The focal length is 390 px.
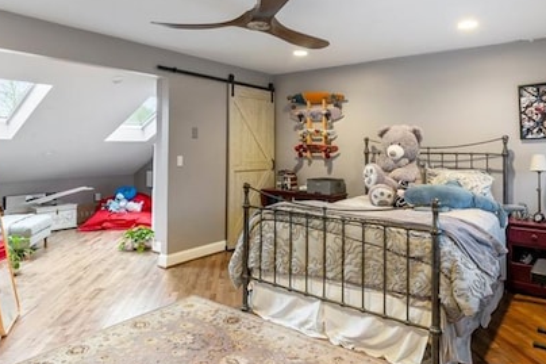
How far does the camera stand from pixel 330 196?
4806mm

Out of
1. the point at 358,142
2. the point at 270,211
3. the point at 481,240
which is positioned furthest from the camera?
the point at 358,142

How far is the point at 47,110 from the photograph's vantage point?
4993 millimetres

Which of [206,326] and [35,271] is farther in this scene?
[35,271]

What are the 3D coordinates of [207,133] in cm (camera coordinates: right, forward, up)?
(-82, 486, 63)

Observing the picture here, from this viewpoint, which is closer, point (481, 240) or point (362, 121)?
point (481, 240)

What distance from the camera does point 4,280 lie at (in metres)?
4.13

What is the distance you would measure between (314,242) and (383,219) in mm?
543

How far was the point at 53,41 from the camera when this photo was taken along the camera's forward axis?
3383 millimetres

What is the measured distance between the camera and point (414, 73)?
4.46m

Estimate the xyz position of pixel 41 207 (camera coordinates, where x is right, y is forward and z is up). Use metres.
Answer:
(-3.71, 6.39, -0.39)

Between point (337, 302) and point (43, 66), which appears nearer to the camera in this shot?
point (337, 302)

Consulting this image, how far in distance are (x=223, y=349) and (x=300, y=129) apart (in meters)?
3.44

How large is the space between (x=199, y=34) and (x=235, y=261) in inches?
85.7

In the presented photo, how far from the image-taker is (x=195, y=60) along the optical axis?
4.65m

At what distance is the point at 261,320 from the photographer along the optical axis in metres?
3.12

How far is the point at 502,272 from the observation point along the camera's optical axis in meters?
3.54

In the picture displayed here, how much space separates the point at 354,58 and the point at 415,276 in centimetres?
307

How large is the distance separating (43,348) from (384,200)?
2.92 meters

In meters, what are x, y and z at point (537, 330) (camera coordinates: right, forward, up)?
(1.99, 2.94, -1.10)

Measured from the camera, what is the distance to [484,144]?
406 cm

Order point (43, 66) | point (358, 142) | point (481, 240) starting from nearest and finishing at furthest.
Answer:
point (481, 240) < point (43, 66) < point (358, 142)

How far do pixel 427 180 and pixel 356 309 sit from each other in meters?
1.92
